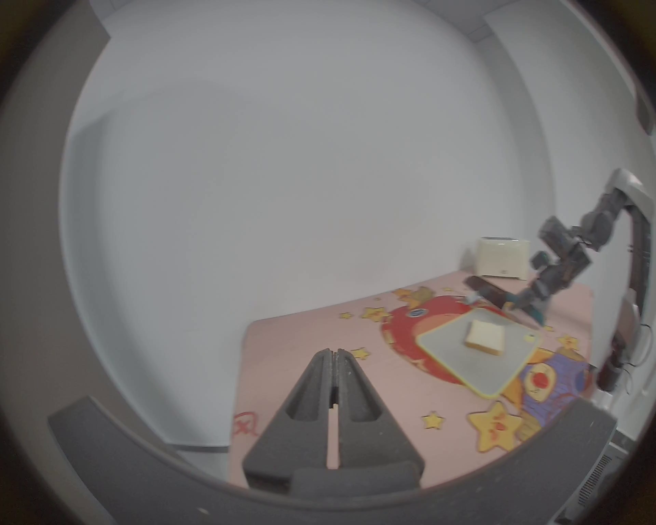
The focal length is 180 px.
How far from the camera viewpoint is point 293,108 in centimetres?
42.6

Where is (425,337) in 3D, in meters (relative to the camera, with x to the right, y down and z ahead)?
(0.211, 0.165, 0.338)

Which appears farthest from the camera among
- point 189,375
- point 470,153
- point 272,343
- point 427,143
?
point 470,153

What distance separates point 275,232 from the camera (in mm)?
474

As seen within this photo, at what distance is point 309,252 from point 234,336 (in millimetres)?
340

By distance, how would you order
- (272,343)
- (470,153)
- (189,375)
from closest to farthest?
(272,343) < (189,375) < (470,153)

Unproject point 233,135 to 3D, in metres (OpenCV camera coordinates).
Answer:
(-0.261, -0.351, 0.394)

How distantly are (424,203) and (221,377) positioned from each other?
0.955 m

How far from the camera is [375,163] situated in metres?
0.528

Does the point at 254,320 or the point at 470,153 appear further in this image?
the point at 470,153

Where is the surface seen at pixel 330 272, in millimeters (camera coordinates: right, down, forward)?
(10, 32, 539)

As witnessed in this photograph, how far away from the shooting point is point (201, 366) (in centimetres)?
45.3

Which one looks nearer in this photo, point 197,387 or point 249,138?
point 249,138

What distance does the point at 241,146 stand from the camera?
407 mm

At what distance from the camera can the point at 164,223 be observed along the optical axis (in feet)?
1.230

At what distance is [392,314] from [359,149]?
0.509m

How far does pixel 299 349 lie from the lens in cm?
36.3

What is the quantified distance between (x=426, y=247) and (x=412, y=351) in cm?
46.3

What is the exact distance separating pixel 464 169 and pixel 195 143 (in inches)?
42.04

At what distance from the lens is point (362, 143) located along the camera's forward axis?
50.5 cm

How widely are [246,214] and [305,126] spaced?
312mm

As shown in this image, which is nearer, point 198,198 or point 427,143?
point 198,198

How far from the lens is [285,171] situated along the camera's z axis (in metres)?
0.456
